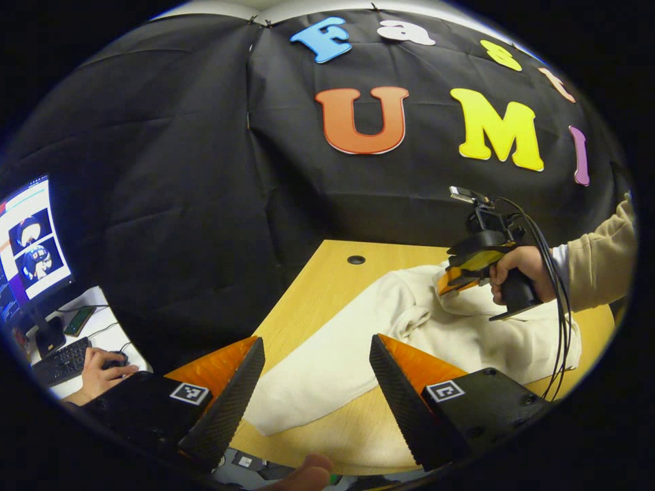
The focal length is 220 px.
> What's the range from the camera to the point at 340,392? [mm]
225 mm
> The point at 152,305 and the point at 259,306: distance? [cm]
42.1 cm
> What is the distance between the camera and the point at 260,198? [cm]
72.6 cm
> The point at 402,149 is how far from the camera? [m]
0.564 m
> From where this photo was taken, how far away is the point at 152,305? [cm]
50.2 cm
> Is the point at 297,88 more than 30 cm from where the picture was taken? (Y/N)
Y
